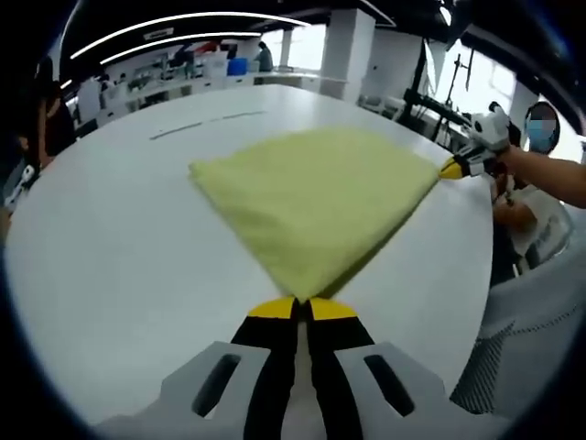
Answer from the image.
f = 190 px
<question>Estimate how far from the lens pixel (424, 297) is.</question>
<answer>I'd estimate 12.7 centimetres.</answer>
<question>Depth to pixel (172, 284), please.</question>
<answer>Its depth is about 11.4 centimetres.</answer>
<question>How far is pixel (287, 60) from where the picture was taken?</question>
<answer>That's 432.5 centimetres.</answer>
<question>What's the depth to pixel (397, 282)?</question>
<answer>13.7 centimetres, roughly.</answer>
